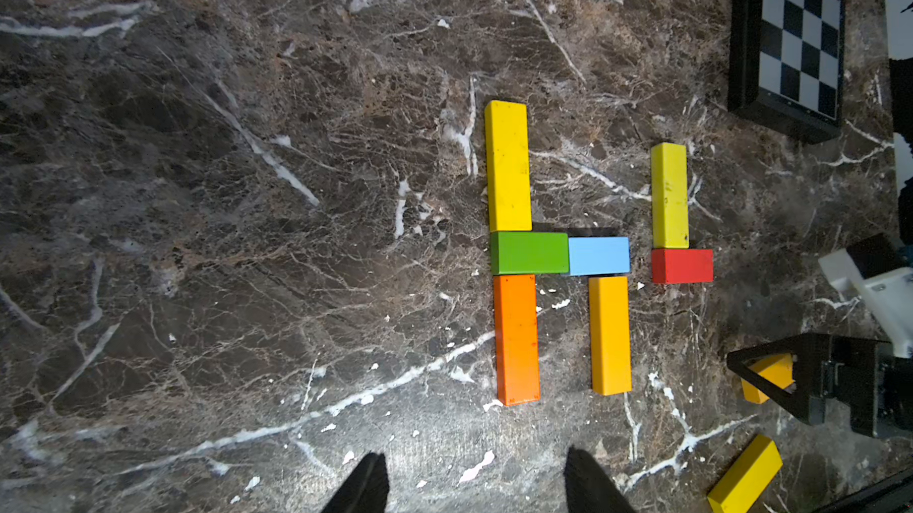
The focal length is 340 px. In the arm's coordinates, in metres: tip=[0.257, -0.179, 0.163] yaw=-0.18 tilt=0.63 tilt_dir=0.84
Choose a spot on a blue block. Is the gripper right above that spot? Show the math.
Blue block: at (598, 255)
Where the gripper would land: (394, 365)
Gap right in the image ≈ 0.160 m
Gap up in the image ≈ 0.075 m
Image right, in the arm's axes = (cos(yaw), sin(yaw)) = (cos(-0.18), sin(-0.18)) = (0.984, -0.179)
Image up, in the arm's axes = (-sin(yaw), cos(yaw)) = (0.179, 0.984)
Move = gap right · image right + gap up · image up = 0.160 · (0.984, -0.179) + 0.075 · (0.179, 0.984) = (0.171, 0.045) m
Goal = tip + move = (0.257, -0.179) + (0.171, 0.045) = (0.428, -0.134) m
Length of the move = √(0.171² + 0.045²) = 0.177 m
Lined up (within 0.02 m)? 0.177 ≥ 0.02, so no
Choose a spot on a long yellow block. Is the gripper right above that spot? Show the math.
Long yellow block: at (739, 489)
Where the gripper would land: (394, 365)
Gap right in the image ≈ 0.324 m
Gap up in the image ≈ -0.129 m
Image right, in the arm's axes = (cos(yaw), sin(yaw)) = (cos(-0.18), sin(-0.18)) = (0.984, -0.179)
Image up, in the arm's axes = (-sin(yaw), cos(yaw)) = (0.179, 0.984)
Move = gap right · image right + gap up · image up = 0.324 · (0.984, -0.179) + (-0.129) · (0.179, 0.984) = (0.296, -0.185) m
Goal = tip + move = (0.257, -0.179) + (0.296, -0.185) = (0.553, -0.364) m
Length of the move = √(0.296² + (-0.185)²) = 0.349 m
Lined up (within 0.02 m)? 0.349 ≥ 0.02, so no
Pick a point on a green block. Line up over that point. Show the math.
Green block: at (521, 251)
Where the gripper would land: (394, 365)
Gap right in the image ≈ 0.089 m
Gap up in the image ≈ 0.075 m
Image right, in the arm's axes = (cos(yaw), sin(yaw)) = (cos(-0.18), sin(-0.18)) = (0.984, -0.179)
Image up, in the arm's axes = (-sin(yaw), cos(yaw)) = (0.179, 0.984)
Move = gap right · image right + gap up · image up = 0.089 · (0.984, -0.179) + 0.075 · (0.179, 0.984) = (0.101, 0.058) m
Goal = tip + move = (0.257, -0.179) + (0.101, 0.058) = (0.358, -0.121) m
Length of the move = √(0.101² + 0.058²) = 0.116 m
Lined up to begin with (within 0.02 m)? 0.116 ≥ 0.02, so no
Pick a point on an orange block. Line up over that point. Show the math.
Orange block: at (514, 289)
Where the gripper would land: (394, 365)
Gap right in the image ≈ 0.085 m
Gap up in the image ≈ 0.049 m
Image right, in the arm's axes = (cos(yaw), sin(yaw)) = (cos(-0.18), sin(-0.18)) = (0.984, -0.179)
Image up, in the arm's axes = (-sin(yaw), cos(yaw)) = (0.179, 0.984)
Move = gap right · image right + gap up · image up = 0.085 · (0.984, -0.179) + 0.049 · (0.179, 0.984) = (0.092, 0.033) m
Goal = tip + move = (0.257, -0.179) + (0.092, 0.033) = (0.349, -0.146) m
Length of the move = √(0.092² + 0.033²) = 0.098 m
Lined up to begin with (within 0.02 m)? 0.098 ≥ 0.02, so no
